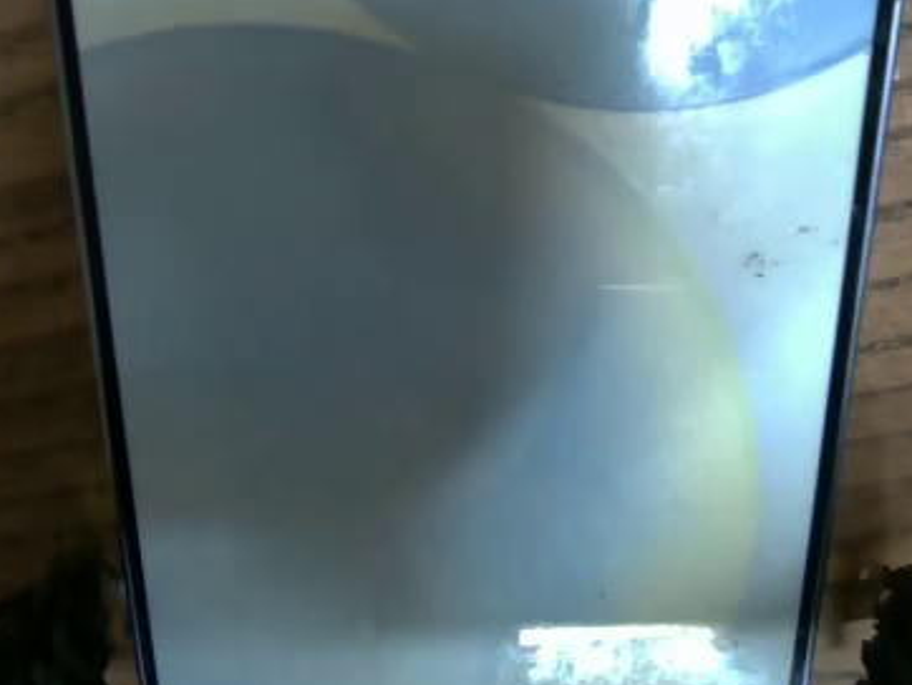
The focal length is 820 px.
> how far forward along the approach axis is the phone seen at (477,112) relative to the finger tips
roughly 0.8 cm
